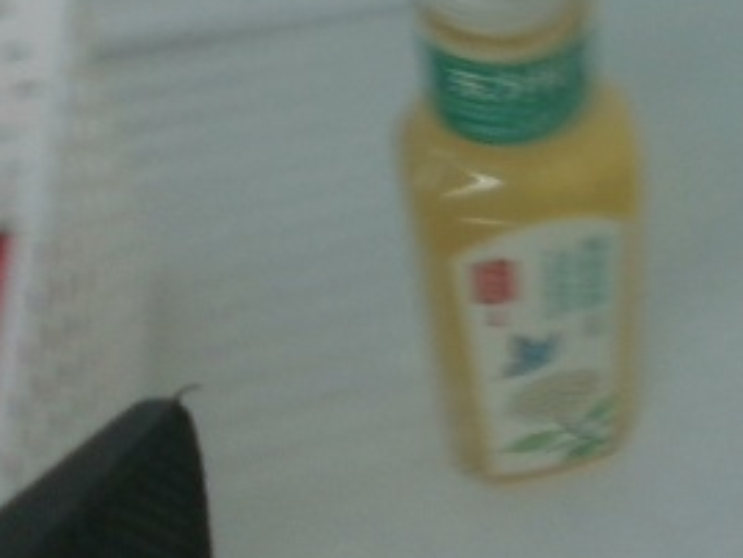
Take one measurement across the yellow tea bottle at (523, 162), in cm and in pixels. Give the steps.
Actual size ≈ 6.0 cm
Edges: (401, 185), (637, 141)
Size in the image = √((637 − 401)² + (185 − 141)²) = 240 px
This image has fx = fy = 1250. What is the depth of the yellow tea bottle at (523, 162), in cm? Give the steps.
Depth = focal length × actual size / size in the image = 1250 × 6.0 / 240 = 31.2 cm
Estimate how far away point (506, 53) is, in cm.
27.4
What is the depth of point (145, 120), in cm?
54.4
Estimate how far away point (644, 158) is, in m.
0.513
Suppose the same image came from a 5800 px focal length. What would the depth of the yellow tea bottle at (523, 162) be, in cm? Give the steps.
Depth = focal length × actual size / size in the image = 5800 × 6.0 / 240 = 145.0 cm
